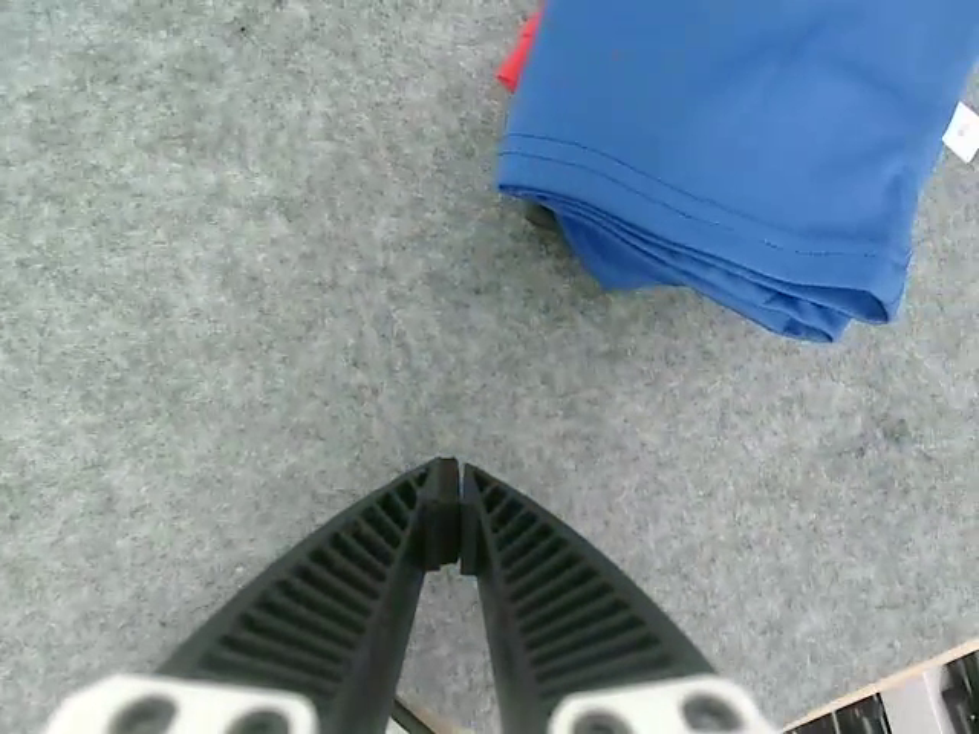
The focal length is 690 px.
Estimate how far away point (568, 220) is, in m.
0.257
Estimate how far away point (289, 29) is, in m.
0.268
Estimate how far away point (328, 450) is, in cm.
26.6
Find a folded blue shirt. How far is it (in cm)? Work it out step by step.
Pixel: (735, 138)
Opposite edges: (497, 171), (930, 171)
Apparent span = 930 - 497 = 433 px
Actual span ~ 14.8 cm
Depth = focal length * actual span / apparent span = 690 * 14.8 / 433 = 23.6 cm
